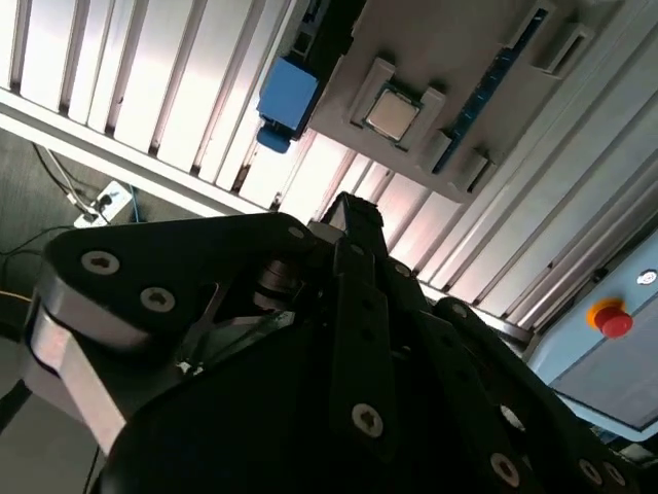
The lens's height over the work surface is 358 mm.
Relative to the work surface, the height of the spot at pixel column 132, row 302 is 303 mm.
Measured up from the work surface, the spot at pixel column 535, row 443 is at 300 mm.
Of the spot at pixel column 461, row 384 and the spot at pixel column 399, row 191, the spot at pixel column 461, row 384 is higher.
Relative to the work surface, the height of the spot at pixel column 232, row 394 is 313 mm.
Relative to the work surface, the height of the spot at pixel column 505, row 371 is 283 mm.
